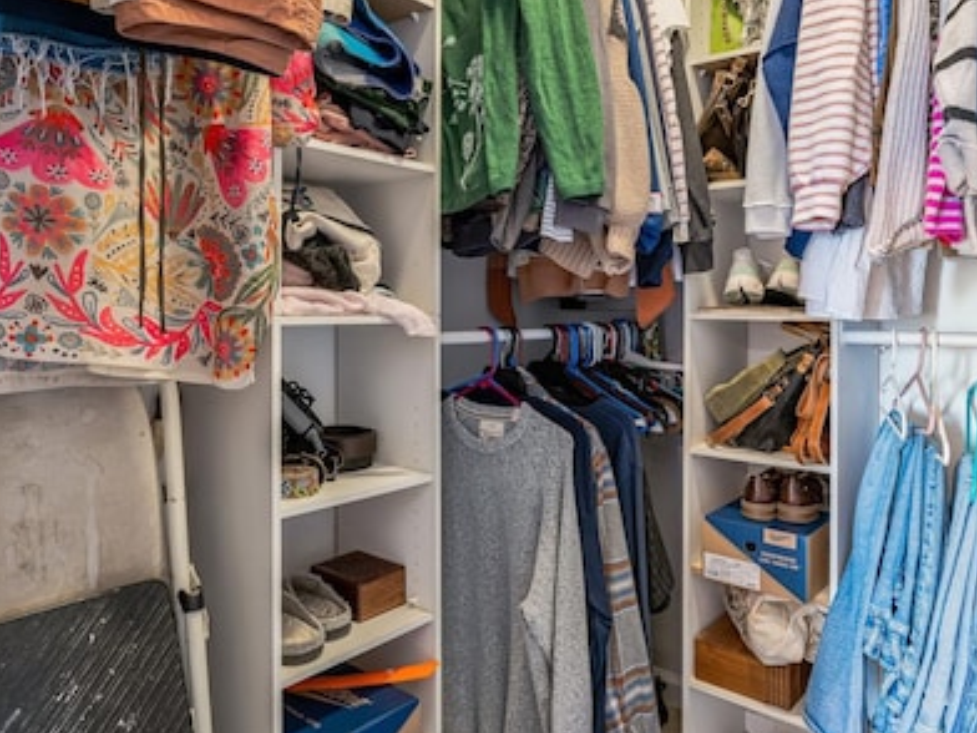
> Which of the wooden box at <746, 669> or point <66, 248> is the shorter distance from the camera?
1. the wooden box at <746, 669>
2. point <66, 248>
2. point <66, 248>
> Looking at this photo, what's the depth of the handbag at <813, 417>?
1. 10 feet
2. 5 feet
2. 5 feet
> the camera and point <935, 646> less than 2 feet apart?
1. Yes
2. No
2. No
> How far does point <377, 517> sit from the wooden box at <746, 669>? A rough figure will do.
2 feet
